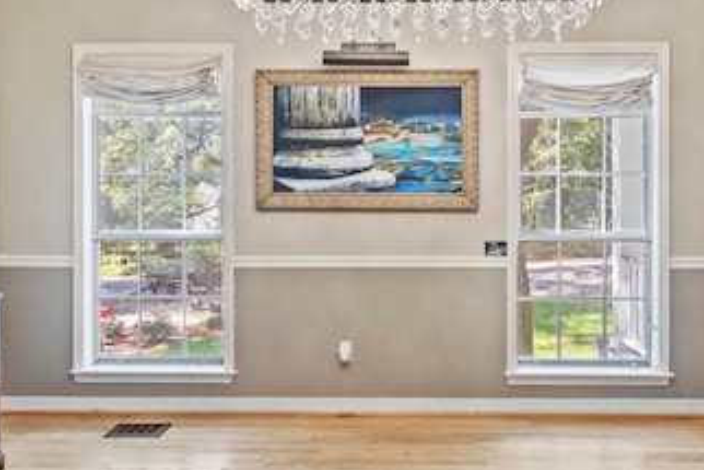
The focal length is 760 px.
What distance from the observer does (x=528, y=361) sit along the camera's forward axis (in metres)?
4.59

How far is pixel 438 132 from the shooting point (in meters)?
4.46

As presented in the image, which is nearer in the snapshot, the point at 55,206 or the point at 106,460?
the point at 106,460

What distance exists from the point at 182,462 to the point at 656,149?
3.14m

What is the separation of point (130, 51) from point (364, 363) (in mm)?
2322

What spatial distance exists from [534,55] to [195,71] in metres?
2.00

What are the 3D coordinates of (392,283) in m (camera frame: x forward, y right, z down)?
(4.54, 0.25, 0.29)

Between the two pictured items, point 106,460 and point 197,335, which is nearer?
point 106,460

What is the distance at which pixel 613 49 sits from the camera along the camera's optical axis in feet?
14.2

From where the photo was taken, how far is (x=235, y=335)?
4.61 m

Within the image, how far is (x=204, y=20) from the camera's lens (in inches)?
179

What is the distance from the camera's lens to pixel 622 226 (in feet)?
14.9

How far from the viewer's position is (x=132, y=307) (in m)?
4.79

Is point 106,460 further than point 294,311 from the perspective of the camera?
No

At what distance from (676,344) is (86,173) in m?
3.67

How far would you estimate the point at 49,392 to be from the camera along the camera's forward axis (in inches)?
186

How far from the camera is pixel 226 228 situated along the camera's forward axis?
4579 mm

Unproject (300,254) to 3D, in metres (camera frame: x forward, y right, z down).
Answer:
(4.58, -0.30, 0.12)

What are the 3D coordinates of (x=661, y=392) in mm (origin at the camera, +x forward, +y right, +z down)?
(4442, 1842, 935)

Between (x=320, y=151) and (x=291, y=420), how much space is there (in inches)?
62.1

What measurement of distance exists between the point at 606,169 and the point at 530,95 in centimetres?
66
